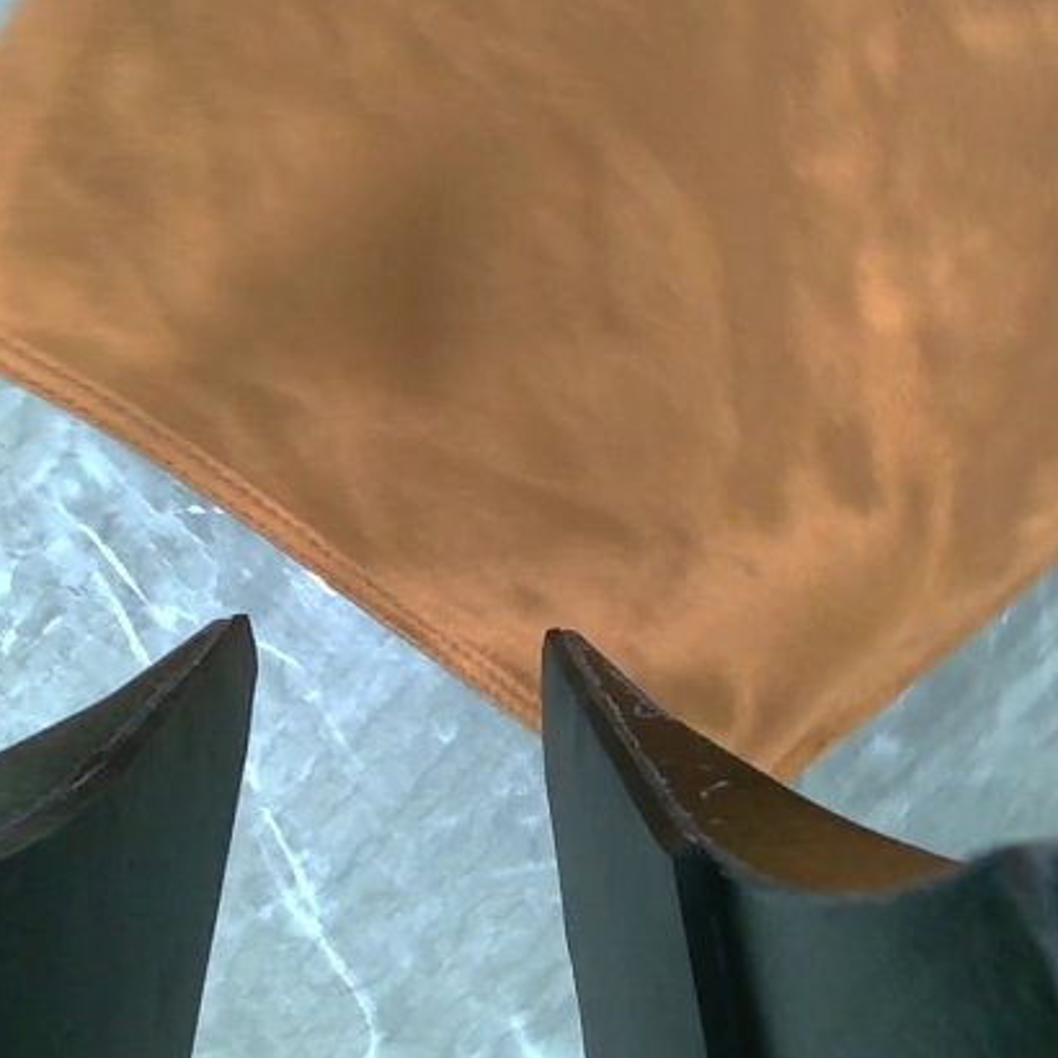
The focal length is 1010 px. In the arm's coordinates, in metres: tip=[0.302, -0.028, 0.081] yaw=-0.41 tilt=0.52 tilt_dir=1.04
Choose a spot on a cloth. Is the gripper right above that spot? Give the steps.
Cloth: pixel (692, 285)
Spot straight below the gripper: (389, 490)
Error right in the image: about 0.063 m
Error up in the image: about 0.044 m
Image right, in the arm's axes = (cos(yaw), sin(yaw)) = (cos(-0.41), sin(-0.41)) = (0.917, -0.399)
Image up, in the arm's axes = (-sin(yaw), cos(yaw)) = (0.399, 0.917)
Move = error right * image right + error up * image up = 0.063 * (0.917, -0.399) + 0.044 * (0.399, 0.917) = (0.075, 0.015) m
New position = tip + move = (0.302, -0.028) + (0.075, 0.015) = (0.377, -0.013) m
Length of the move = sqrt(0.075^2 + 0.015^2) = 0.076 m
Lined up (within 0.02 m)? 0.076 >= 0.02, so no
